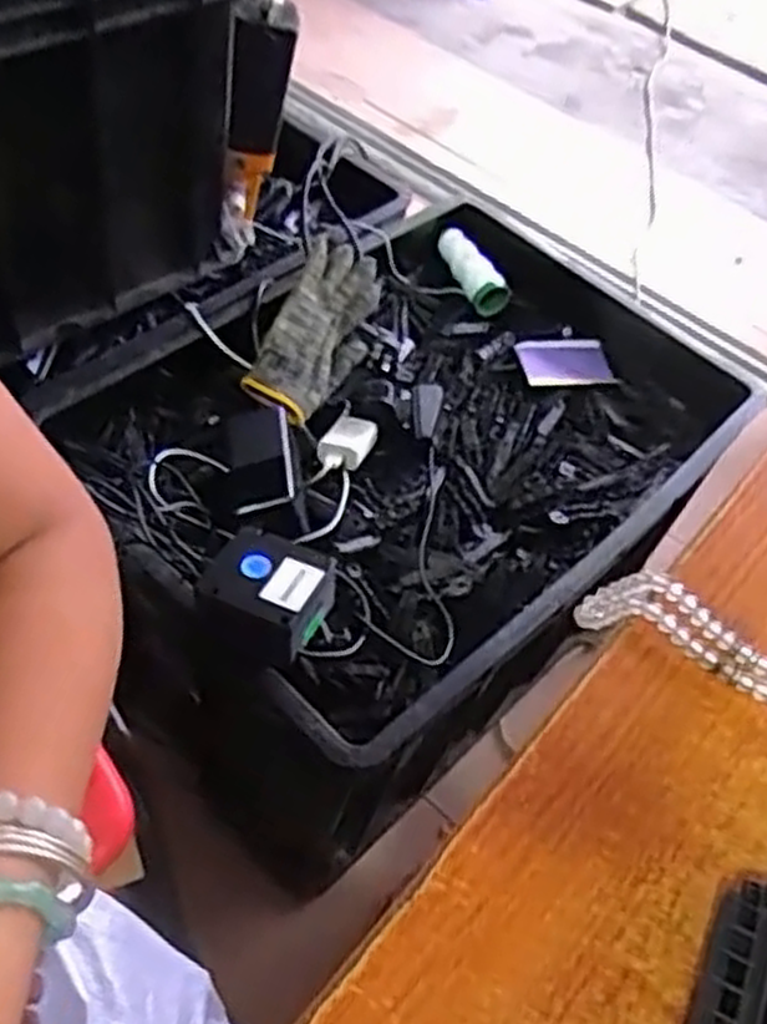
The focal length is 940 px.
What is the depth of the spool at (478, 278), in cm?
103.6
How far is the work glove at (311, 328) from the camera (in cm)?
90.7
